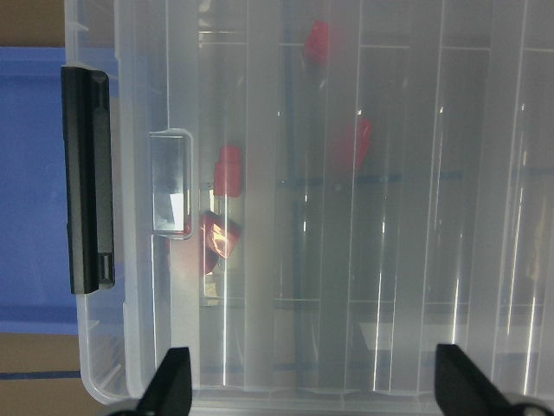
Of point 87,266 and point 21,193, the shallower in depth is point 87,266.
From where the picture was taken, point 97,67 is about 13 in away.
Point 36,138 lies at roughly 19 in from the camera.
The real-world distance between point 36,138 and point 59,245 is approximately 5 in.
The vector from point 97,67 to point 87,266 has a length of 6 in.
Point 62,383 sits 20 in from the camera.
